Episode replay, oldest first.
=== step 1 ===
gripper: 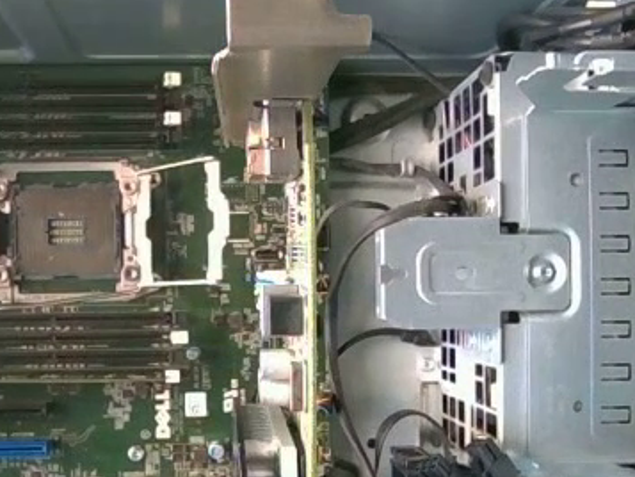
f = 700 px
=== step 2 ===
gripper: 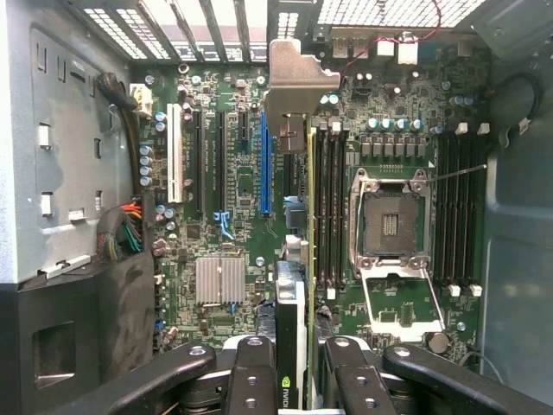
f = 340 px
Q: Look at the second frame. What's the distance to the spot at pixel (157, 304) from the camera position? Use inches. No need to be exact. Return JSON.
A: {"answer_in": 12}
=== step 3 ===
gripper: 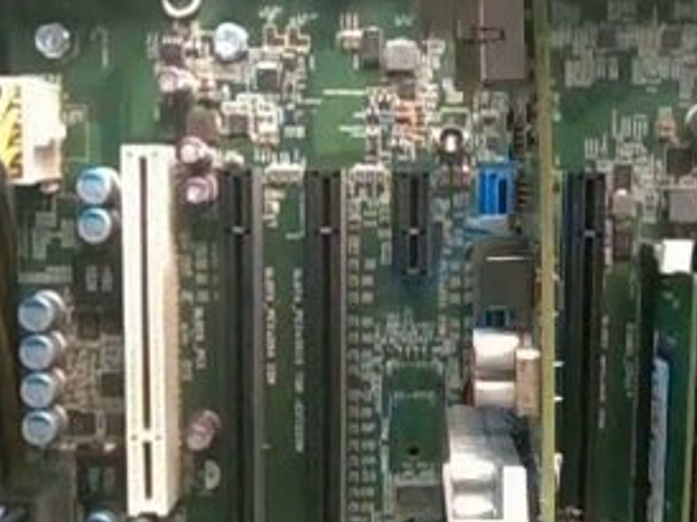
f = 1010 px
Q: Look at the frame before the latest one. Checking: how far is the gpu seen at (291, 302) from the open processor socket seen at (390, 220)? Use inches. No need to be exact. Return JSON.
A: {"answer_in": 9}
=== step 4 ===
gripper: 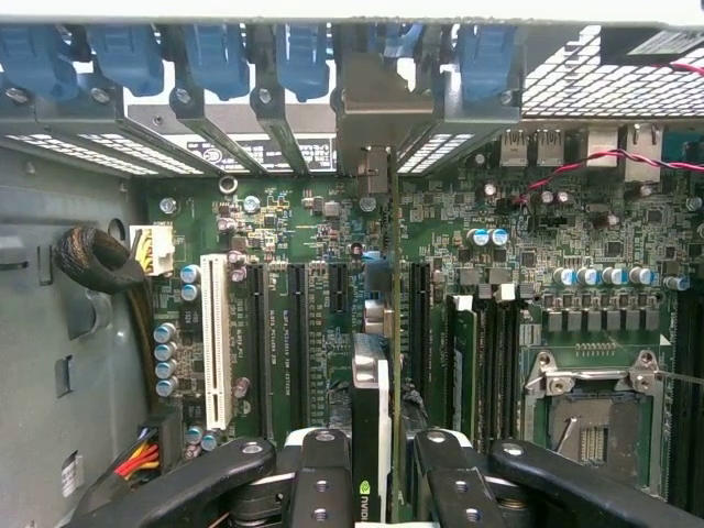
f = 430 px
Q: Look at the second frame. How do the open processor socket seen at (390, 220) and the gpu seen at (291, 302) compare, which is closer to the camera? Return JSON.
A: {"answer": "gpu"}
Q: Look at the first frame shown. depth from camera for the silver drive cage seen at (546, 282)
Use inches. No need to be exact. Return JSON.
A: {"answer_in": 13}
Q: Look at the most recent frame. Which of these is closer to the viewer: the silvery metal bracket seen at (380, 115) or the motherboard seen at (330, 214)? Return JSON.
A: {"answer": "silvery metal bracket"}
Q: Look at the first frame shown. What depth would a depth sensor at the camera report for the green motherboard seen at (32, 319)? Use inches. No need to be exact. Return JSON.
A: {"answer_in": 14}
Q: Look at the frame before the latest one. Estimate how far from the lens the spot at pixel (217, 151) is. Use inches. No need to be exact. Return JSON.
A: {"answer_in": 10}
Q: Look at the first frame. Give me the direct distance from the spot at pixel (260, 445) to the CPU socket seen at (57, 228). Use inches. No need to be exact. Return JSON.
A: {"answer_in": 11}
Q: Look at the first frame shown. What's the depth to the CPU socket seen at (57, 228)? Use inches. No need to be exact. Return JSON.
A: {"answer_in": 14}
